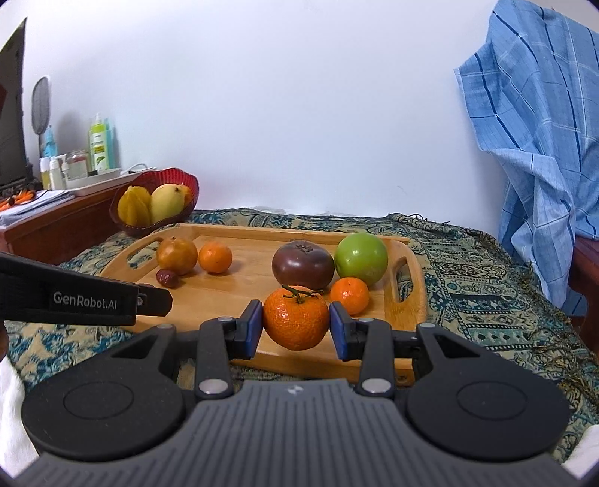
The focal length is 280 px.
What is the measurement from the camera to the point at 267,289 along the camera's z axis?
301 millimetres

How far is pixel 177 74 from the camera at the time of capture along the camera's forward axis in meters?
0.661

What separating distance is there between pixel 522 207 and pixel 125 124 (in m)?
1.189

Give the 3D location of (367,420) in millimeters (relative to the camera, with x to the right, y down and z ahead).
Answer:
(14, 36, 45)

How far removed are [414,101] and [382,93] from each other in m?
0.082

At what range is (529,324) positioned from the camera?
219mm

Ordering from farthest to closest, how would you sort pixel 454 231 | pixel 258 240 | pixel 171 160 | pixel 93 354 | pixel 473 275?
1. pixel 171 160
2. pixel 454 231
3. pixel 258 240
4. pixel 473 275
5. pixel 93 354

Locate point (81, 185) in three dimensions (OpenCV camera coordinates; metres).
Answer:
(-0.528, -0.131, 0.525)

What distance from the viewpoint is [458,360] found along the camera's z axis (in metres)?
0.061

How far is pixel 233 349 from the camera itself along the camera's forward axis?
0.095 meters

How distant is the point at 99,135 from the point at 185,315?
71.9cm

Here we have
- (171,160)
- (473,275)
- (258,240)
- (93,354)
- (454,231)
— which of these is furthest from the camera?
(171,160)

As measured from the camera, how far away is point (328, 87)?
60.3 centimetres

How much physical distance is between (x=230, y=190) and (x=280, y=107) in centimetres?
26.6

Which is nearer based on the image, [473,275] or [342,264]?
[342,264]

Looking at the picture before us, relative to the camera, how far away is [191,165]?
2.467ft

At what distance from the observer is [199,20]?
1.923ft

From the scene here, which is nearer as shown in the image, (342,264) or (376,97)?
(342,264)

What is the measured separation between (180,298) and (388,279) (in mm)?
234

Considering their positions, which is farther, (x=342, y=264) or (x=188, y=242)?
(x=188, y=242)

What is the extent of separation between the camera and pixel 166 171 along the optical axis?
65.6cm

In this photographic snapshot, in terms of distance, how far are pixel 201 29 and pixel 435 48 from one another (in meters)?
0.630

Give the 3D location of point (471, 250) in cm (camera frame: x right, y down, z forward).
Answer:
(30.2, 2.0, 41.4)
